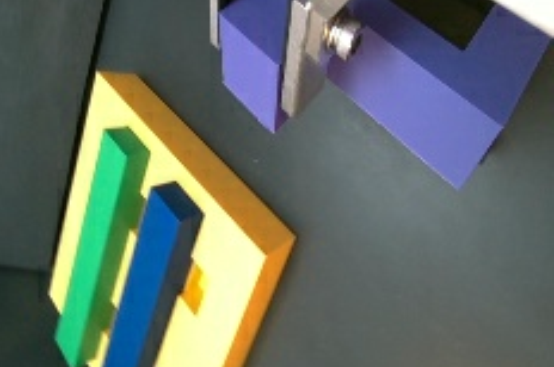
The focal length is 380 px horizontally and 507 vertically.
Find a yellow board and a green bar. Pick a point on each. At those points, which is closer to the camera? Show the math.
Yellow board: at (239, 253), depth ≈ 28.9 cm
Green bar: at (115, 201), depth ≈ 33.3 cm
Comparison: 28.9 < 33.3
Closer: yellow board
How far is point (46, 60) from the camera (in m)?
0.453
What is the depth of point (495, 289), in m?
0.240
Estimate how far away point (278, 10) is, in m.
0.152
